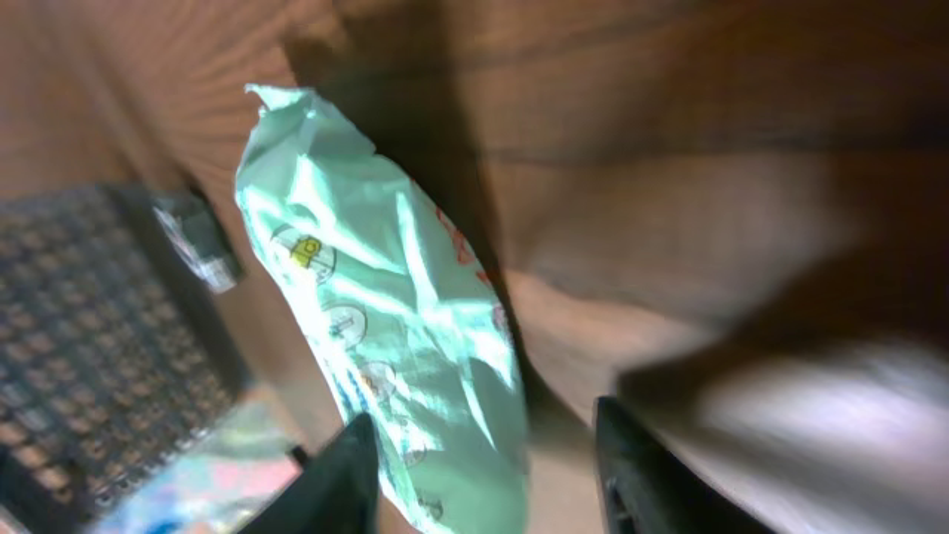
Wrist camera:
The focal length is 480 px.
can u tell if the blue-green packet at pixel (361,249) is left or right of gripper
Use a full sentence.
To reach the blue-green packet at pixel (361,249), the hand has to go left.
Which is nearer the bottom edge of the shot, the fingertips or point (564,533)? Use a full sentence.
Point (564,533) is closer to the bottom edge than the fingertips.
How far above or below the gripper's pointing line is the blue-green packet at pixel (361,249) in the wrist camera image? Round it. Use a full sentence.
Viewed through the wrist-mounted camera, the blue-green packet at pixel (361,249) is displaced vertically from the gripper's boresight by 3cm up.
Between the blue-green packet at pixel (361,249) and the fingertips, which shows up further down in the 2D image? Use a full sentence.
The fingertips are further down in the 2D image.
